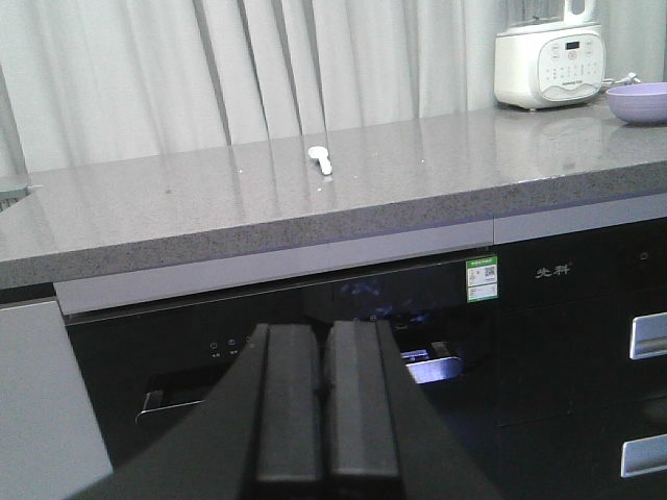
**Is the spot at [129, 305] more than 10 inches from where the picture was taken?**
yes

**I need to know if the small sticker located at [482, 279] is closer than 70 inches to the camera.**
yes

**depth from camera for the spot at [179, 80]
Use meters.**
approximately 1.232 meters

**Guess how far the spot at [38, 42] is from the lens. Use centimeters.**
approximately 118.6 centimeters

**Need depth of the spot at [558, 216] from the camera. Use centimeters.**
approximately 71.8 centimeters

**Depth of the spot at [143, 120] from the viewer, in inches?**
approximately 49.6 inches

